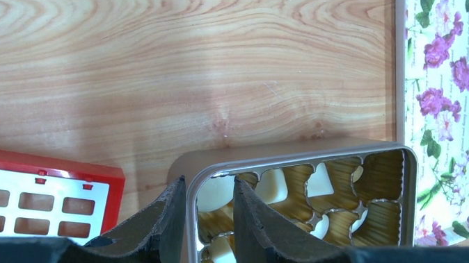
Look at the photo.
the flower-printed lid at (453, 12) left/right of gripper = right
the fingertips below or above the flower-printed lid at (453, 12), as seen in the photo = below
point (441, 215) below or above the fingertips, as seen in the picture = below
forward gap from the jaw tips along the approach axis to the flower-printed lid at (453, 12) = 21.1 cm
